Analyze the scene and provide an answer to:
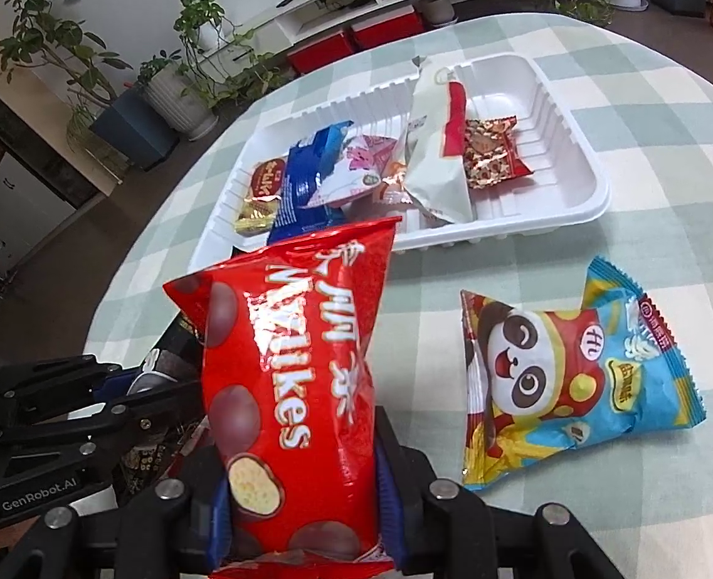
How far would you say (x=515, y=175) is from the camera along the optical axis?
209mm

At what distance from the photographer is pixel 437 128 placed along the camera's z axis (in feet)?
0.668

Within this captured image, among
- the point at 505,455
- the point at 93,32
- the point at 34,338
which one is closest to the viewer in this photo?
the point at 505,455

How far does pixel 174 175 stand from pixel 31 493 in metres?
2.163

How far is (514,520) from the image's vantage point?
0.066m

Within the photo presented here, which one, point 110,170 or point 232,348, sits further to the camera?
point 110,170

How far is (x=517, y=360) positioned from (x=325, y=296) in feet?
0.247

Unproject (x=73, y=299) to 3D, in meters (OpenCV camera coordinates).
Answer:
(-1.613, 0.028, 1.776)

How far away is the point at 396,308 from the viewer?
0.672ft

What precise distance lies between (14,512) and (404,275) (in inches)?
8.51

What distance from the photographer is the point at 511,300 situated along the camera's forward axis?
178 mm

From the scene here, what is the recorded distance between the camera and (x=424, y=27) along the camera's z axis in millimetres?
1602

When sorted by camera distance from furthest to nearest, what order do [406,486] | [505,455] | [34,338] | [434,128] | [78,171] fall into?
[78,171] → [34,338] → [434,128] → [505,455] → [406,486]

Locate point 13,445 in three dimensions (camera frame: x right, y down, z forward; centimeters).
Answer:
(-12.1, 5.4, 8.7)

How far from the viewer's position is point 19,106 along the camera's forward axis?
66.27 inches

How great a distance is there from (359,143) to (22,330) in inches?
122.45

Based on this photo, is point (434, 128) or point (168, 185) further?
point (168, 185)

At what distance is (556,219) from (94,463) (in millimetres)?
215

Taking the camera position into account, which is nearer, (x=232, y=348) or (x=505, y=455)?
(x=232, y=348)

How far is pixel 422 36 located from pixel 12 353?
3157mm

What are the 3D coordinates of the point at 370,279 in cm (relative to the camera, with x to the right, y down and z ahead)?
(0.4, -0.3, 10.4)

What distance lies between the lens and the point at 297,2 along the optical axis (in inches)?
58.15

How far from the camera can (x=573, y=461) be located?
0.409 feet
